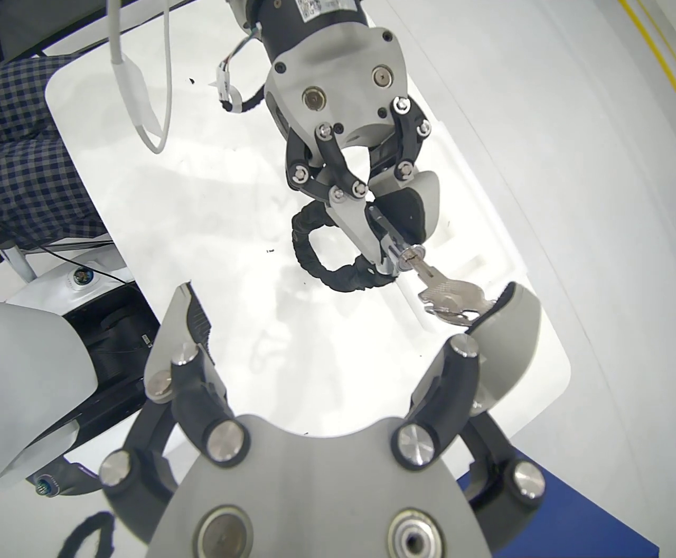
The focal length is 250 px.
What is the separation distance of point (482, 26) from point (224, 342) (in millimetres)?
1881

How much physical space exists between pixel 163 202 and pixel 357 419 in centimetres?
49.0

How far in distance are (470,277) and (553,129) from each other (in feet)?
4.654

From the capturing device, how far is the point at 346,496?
0.160 feet

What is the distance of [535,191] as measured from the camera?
1174 millimetres

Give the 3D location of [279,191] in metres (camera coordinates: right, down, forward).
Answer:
(-0.085, -0.128, 0.431)

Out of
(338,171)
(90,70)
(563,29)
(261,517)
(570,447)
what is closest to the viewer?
(261,517)

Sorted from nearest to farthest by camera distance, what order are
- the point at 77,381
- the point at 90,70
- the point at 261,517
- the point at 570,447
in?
1. the point at 261,517
2. the point at 77,381
3. the point at 90,70
4. the point at 570,447

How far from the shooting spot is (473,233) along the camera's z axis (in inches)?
17.15

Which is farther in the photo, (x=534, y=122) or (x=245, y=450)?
(x=534, y=122)

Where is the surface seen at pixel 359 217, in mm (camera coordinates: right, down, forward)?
(17, -28, 147)

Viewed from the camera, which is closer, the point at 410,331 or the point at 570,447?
the point at 410,331

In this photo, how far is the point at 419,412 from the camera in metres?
0.067

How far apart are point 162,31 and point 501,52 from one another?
1.603 m

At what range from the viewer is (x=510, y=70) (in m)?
1.209

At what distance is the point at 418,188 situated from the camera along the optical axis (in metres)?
0.137

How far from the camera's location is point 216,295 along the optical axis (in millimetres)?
410

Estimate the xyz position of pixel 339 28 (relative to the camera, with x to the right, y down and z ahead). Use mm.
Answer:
(6, -118, 119)

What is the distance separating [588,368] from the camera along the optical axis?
113.4cm

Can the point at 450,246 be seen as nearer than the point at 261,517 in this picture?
No

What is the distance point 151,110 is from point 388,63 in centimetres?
46.6

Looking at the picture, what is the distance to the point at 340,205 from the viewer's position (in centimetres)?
14.5

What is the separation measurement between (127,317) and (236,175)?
582 millimetres
